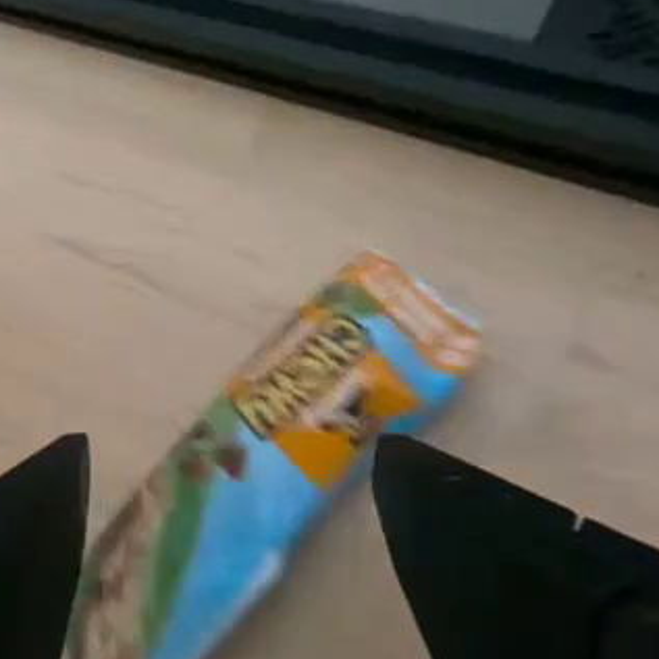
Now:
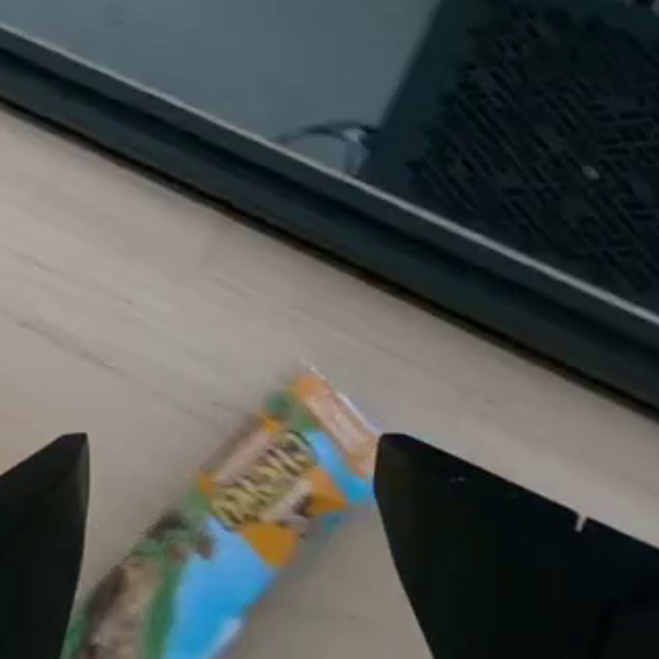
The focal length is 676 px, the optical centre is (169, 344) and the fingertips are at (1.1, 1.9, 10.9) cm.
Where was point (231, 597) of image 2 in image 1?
[265, 523]
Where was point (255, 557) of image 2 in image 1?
[295, 471]
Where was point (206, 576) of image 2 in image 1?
[234, 498]
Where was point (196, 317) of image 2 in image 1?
[241, 212]
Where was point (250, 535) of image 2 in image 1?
[287, 443]
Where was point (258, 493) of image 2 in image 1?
[298, 390]
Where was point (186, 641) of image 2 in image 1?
[207, 577]
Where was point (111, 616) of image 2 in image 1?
[119, 548]
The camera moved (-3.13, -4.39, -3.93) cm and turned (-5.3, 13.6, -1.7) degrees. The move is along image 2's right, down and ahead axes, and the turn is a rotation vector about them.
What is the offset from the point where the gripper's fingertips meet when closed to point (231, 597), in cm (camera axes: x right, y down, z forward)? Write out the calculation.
In image 1: (265, 523)
Lens distortion: small
Corrected for the turn = (265, 523) rotated by (5.3, -13.6, 1.7) degrees = (99, 457)
Shift in y = 457 − 597 = -140 px
Pixels from centre = 457 − 344 = 113 px
Depth = (focal length × move down − pixels from centre × move ahead) ÷ shift = (676 × (-4.39) − 113 × (-3.93)) ÷ (-140) = (-2967.64 − (-444.09)) ÷ (-140) = -2523.55 ÷ (-140) = 18.0 cm
Right of the camera = (x − centre x) × depth ÷ focal length = (231 − 169) × 18.0 ÷ 676 = 1.7 cm
Down from the camera = (y − centre y) × depth ÷ focal length = (597 − 344) × 18.0 ÷ 676 = 6.7 cm
From the fingertips = (right, down, depth) − fingertips = (1.7, 6.7, 18.0) − (1.1, 1.9, 10.9) = (0.6, 4.8, 7.1) cm
Between the fingers? no
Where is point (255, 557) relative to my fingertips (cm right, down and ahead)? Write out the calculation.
In image 1: (295, 471)
Lens distortion: small
Corrected for the turn = (295, 471) rotated by (5.3, -13.6, 1.7) degrees = (130, 407)
Shift in y = 407 − 557 = -150 px
Pixels from centre = 407 − 344 = 63 px
Depth = (focal length × move down − pixels from centre × move ahead) ÷ shift = (676 × (-4.39) − 63 × (-3.93)) ÷ (-150) = (-2967.64 − (-247.59)) ÷ (-150) = -2720.05 ÷ (-150) = 18.1 cm
Right of the camera = (x − centre x) × depth ÷ focal length = (255 − 169) × 18.1 ÷ 676 = 2.3 cm
Down from the camera = (y − centre y) × depth ÷ focal length = (557 − 344) × 18.1 ÷ 676 = 5.7 cm
From the fingertips = (right, down, depth) − fingertips = (2.3, 5.7, 18.1) − (1.1, 1.9, 10.9) = (1.2, 3.8, 7.2) cm
Between the fingers? no
